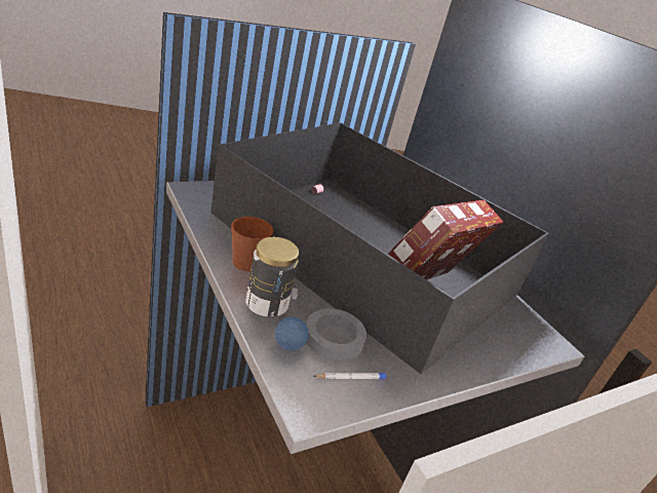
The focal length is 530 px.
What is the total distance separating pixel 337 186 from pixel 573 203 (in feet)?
1.99

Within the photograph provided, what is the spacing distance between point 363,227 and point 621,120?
0.59 metres

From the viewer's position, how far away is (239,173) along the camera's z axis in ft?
3.65

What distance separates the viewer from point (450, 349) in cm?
100.0

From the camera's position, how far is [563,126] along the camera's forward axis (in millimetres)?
1131

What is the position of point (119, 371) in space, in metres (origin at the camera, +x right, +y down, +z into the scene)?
(-0.741, 0.443, 1.898)

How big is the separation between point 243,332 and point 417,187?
600mm

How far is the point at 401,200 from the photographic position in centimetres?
134.5

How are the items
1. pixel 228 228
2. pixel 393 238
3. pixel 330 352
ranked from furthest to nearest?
pixel 393 238 > pixel 228 228 > pixel 330 352

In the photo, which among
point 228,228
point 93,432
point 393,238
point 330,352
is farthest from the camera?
point 93,432

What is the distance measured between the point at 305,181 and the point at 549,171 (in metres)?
0.60

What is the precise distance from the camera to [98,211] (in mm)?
2690

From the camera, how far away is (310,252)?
103.5cm

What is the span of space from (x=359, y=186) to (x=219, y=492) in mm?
1005

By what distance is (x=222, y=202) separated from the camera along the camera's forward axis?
1.18 metres

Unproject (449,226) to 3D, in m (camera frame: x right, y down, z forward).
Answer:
(0.205, -0.034, 0.907)

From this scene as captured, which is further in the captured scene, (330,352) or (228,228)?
(228,228)

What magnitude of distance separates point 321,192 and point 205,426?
3.007 feet

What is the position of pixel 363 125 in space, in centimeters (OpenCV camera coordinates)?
(10.2, -34.7, 153.7)

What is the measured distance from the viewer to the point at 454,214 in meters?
0.95

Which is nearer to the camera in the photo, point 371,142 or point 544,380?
point 544,380

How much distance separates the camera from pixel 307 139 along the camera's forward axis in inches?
52.70
